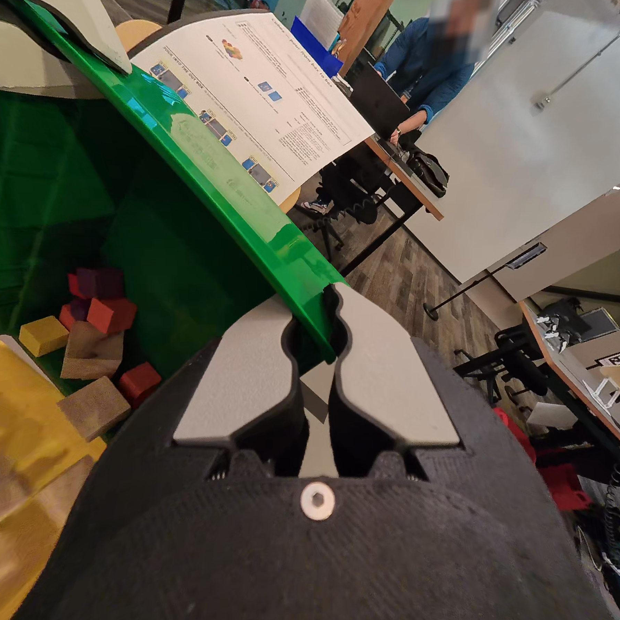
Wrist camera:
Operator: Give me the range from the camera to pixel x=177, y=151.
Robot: 10.9 cm
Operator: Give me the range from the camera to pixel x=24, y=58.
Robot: 10.6 cm
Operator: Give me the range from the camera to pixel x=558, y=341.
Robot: 190.9 cm
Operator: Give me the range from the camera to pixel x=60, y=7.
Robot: 10.5 cm
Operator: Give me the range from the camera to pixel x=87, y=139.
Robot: 18.4 cm
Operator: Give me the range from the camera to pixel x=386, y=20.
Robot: 413.5 cm
